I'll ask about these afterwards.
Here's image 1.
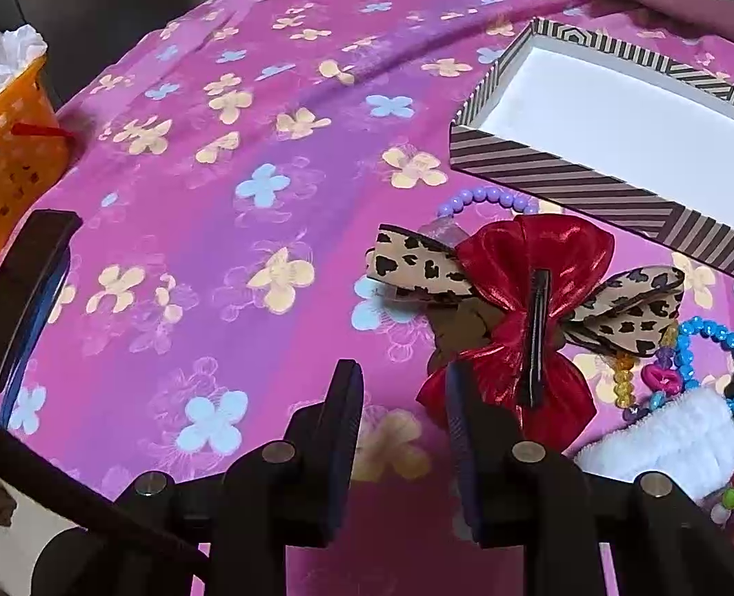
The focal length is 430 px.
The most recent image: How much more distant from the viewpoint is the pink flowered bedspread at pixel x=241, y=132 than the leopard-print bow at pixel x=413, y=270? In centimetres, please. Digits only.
13.4
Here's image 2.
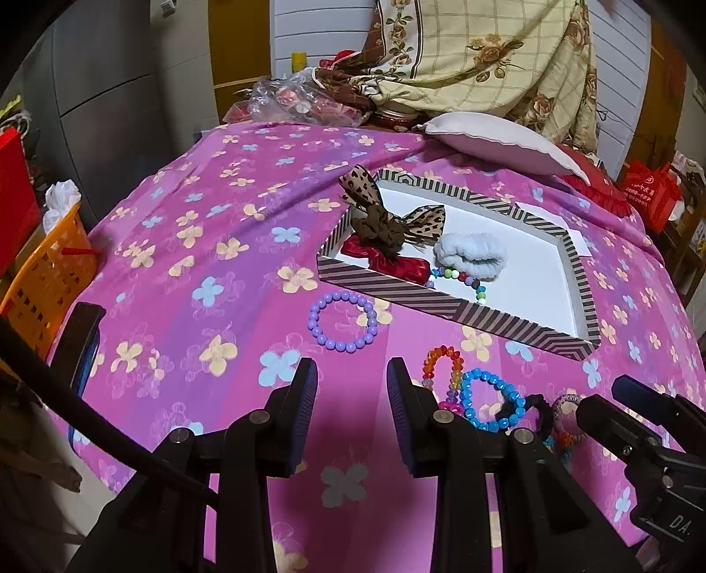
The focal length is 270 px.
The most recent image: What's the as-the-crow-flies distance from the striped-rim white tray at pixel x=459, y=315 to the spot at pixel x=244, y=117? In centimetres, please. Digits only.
93.5
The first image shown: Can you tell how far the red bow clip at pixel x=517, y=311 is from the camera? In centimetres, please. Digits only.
16.1
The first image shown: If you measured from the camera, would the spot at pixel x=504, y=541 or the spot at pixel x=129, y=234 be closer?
spot at pixel x=504, y=541
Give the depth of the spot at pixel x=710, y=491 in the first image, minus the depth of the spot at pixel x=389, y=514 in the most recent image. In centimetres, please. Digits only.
-3.6
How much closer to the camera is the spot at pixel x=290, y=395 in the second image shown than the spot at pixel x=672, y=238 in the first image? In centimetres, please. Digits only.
11.7
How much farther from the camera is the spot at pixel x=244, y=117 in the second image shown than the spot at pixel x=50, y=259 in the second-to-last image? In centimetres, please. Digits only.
47.2
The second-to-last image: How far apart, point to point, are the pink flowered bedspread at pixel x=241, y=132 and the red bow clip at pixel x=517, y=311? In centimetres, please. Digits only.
26.0
